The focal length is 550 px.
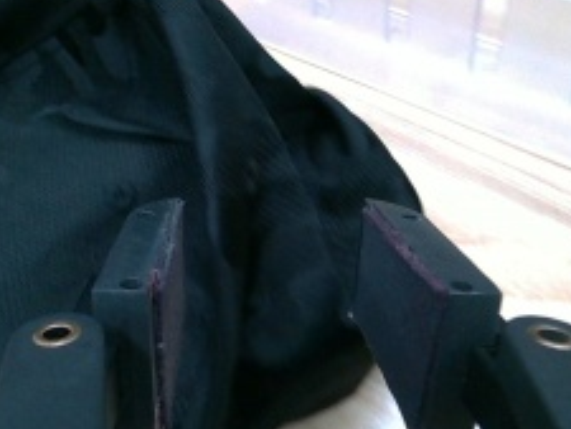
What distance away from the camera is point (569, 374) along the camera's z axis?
2.62 inches

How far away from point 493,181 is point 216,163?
140mm

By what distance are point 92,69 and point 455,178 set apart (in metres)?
0.149

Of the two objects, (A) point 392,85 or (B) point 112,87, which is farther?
(A) point 392,85

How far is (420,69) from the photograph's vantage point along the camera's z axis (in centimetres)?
26.4

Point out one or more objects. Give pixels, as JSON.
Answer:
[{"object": "black mesh cap", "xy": [74, 176]}]

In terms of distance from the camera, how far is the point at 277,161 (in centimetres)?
14.6

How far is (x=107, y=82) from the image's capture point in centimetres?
17.2

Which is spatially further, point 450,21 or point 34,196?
point 450,21

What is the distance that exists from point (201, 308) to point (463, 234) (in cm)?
12.9

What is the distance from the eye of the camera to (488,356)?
0.248ft

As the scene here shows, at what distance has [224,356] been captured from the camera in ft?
0.397

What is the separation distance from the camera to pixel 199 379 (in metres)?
0.123

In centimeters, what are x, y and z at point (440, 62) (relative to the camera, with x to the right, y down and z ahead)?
(6.8, -6.8, 25.5)

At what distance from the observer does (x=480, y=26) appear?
234mm

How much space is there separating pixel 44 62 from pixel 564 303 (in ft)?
0.638

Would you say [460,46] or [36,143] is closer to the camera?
[36,143]

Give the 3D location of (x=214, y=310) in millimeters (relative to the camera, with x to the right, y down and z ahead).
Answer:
(-16, 21, 120)
